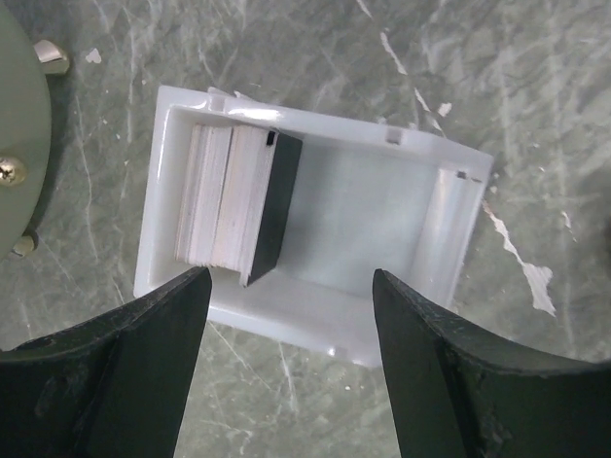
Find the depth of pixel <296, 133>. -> 203 mm
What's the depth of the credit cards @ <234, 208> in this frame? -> 222 mm
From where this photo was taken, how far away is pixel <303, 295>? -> 251 mm
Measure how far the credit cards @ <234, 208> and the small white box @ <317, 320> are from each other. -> 80 mm
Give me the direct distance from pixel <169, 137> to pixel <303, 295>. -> 126 mm
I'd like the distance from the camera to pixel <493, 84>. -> 234 mm
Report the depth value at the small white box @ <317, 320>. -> 216 mm
